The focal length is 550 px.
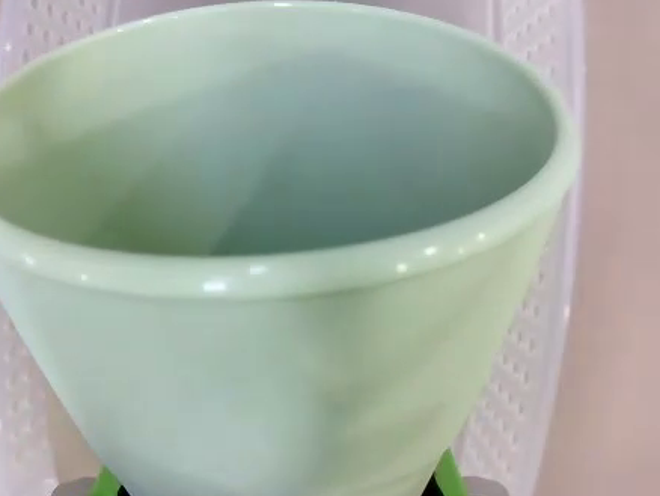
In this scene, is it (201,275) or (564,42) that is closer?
(201,275)

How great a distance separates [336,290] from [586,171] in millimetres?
233

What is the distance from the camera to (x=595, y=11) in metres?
0.240

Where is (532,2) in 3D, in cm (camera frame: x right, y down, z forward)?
(8.9, -10.6, 21.1)

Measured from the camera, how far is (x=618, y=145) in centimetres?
24.2

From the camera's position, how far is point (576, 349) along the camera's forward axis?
0.244 meters

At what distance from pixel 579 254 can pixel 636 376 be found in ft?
0.234

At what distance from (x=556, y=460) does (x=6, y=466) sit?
10.07 inches

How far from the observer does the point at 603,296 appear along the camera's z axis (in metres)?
0.243

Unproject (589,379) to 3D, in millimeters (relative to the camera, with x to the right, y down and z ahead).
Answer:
(129, 62, 244)

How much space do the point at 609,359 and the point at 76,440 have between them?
0.910ft

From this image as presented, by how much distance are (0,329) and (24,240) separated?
17.2 centimetres

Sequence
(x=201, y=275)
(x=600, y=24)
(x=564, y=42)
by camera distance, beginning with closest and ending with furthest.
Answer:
(x=201, y=275), (x=564, y=42), (x=600, y=24)

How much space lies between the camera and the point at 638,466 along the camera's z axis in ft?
0.799

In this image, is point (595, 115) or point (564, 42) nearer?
point (564, 42)

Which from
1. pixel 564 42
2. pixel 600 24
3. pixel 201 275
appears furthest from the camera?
pixel 600 24

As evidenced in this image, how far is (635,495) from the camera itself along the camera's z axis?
0.244 meters

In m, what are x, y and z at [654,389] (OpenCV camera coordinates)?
(0.170, 0.070, 0.243)

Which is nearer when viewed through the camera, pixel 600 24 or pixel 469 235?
pixel 469 235

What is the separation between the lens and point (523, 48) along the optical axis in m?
0.229

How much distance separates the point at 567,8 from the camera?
0.160 m

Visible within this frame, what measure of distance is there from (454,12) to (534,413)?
18.3cm

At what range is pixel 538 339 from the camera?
17.6 centimetres
